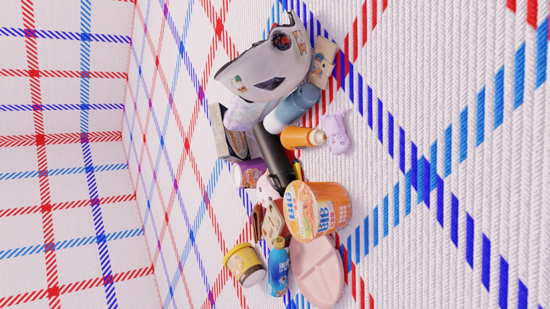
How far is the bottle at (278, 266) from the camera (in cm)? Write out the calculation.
Edge pixels: (280, 235), (276, 296)
Actual span across the line of sight ≈ 17.9 cm
Apparent span = √((280 - 276)² + (296 - 235)²) = 61 px
Focal length ≈ 390 px
Depth = focal length × actual span / apparent span = 390 × 17.9 / 61 = 114.4 cm
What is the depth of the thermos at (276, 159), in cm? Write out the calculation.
Edge pixels: (259, 122), (283, 196)
Actual span across the line of sight ≈ 22.4 cm
Apparent span = √((283 - 259)² + (196 - 122)²) = 78 px
Depth = focal length × actual span / apparent span = 390 × 22.4 / 78 = 112.0 cm
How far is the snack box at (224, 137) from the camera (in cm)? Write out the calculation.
Edge pixels: (220, 103), (233, 163)
Actual span across the line of sight ≈ 20.3 cm
Apparent span = √((233 - 220)² + (163 - 103)²) = 61 px
Depth = focal length × actual span / apparent span = 390 × 20.3 / 61 = 129.8 cm
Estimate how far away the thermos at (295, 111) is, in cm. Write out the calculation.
Edge pixels: (265, 130), (317, 86)
Actual span across the line of sight ≈ 18.1 cm
Apparent span = √((317 - 265)² + (130 - 86)²) = 68 px
Depth = focal length × actual span / apparent span = 390 × 18.1 / 68 = 103.8 cm
